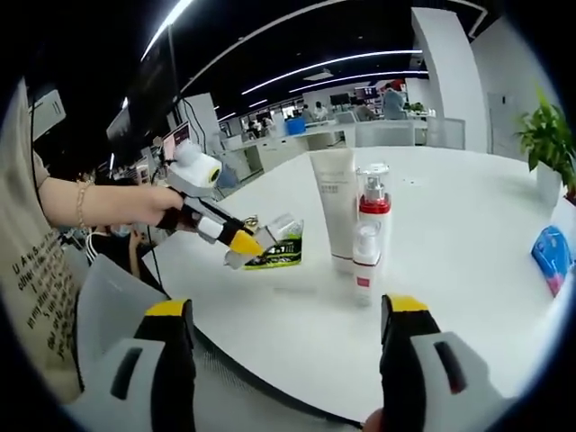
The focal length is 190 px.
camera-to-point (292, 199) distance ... 23.4 inches
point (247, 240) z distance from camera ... 10.0 inches
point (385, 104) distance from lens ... 119.3 inches
